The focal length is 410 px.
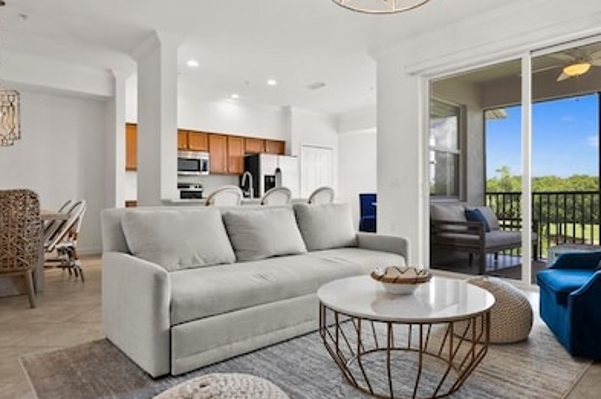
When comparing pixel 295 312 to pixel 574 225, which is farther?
pixel 574 225

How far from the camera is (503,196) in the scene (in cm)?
431

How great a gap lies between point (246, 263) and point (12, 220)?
206cm

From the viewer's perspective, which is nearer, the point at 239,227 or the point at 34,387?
the point at 34,387

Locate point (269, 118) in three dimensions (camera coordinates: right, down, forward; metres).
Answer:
(-0.55, -1.62, 8.32)

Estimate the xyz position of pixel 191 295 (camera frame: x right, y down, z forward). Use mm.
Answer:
(-554, 508, 2270)

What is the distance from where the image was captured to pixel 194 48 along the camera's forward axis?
5.21 metres

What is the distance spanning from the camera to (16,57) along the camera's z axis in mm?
5620

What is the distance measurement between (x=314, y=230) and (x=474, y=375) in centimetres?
187

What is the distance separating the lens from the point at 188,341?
2223 millimetres

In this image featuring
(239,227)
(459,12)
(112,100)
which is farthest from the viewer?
(112,100)

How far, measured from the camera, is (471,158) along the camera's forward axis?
4565 mm

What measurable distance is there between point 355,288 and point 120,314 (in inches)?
54.8

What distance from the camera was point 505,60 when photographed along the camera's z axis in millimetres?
3877

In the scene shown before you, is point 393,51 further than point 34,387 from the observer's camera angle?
Yes

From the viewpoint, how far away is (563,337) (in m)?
2.26

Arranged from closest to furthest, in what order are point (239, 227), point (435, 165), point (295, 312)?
point (295, 312)
point (239, 227)
point (435, 165)

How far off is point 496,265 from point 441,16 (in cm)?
268

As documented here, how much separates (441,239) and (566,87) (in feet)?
7.33

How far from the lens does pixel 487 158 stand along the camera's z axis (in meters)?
4.40

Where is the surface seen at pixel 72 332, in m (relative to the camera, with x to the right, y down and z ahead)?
(-1.52, 0.90, 3.02)

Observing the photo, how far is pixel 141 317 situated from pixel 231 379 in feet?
3.96

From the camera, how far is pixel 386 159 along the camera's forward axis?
4.90 meters
